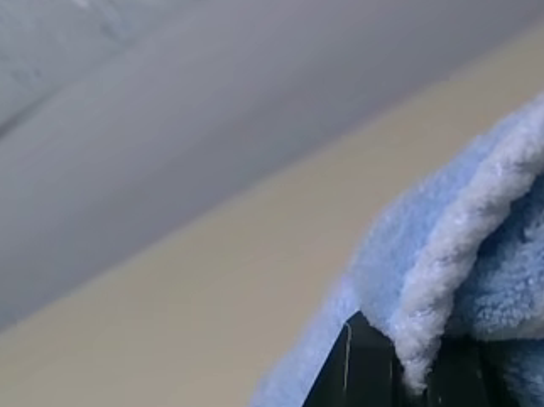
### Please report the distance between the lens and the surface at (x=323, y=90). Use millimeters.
1097

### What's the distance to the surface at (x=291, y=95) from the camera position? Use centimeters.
110.1

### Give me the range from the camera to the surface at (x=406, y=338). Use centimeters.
10.2

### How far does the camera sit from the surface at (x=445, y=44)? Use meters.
1.062

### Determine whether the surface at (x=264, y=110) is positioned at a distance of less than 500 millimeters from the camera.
Nope

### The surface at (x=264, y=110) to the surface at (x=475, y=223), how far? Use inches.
40.3

